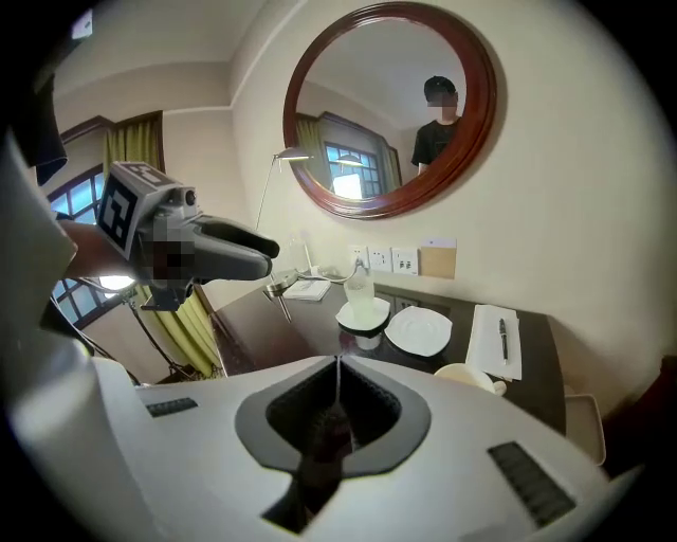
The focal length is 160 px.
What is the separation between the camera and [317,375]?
0.270 feet

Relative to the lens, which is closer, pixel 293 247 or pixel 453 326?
pixel 453 326

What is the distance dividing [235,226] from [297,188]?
641 mm

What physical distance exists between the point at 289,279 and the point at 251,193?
86.6 centimetres

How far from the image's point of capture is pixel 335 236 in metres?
0.67

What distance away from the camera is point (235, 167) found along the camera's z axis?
1028mm

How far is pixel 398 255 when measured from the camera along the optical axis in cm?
50.2

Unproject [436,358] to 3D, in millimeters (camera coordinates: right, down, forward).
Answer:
(190, 167, 266)

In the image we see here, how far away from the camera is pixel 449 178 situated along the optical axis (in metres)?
0.30

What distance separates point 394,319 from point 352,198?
41.1 cm

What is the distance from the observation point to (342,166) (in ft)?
1.62

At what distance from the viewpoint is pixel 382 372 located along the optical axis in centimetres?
8.3

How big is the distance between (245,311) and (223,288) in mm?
760

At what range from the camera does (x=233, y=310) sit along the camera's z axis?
2.028 ft

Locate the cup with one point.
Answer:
(472, 378)

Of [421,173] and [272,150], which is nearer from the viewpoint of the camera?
[421,173]

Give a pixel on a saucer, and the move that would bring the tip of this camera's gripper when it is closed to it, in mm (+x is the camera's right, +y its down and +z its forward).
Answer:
(377, 314), offset (106, 57, 310)

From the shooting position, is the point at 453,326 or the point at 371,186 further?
the point at 371,186

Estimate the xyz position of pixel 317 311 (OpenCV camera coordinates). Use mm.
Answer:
(-73, 124, 510)
